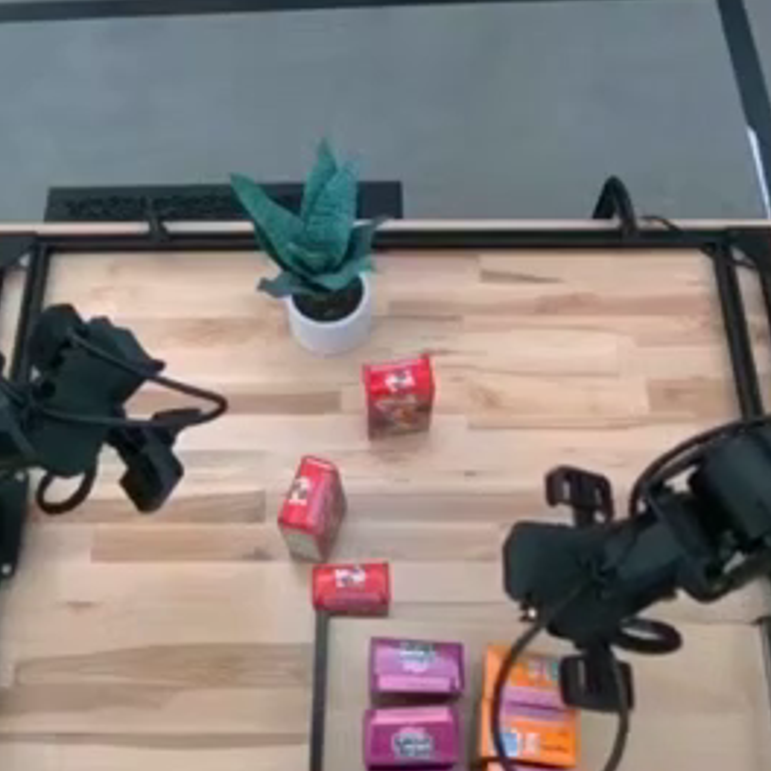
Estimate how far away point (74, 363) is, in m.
0.70
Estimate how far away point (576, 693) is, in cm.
63.4
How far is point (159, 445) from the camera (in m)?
0.72
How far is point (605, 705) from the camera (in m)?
0.64
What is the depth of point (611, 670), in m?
0.65
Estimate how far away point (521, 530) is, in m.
0.66
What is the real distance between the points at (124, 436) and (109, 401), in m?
0.05
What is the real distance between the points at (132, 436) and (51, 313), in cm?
12.3
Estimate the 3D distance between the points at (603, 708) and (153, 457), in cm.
37.2
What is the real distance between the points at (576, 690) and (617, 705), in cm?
3.2
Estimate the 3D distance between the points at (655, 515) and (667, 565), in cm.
3.0
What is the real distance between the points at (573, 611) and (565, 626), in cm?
12.5
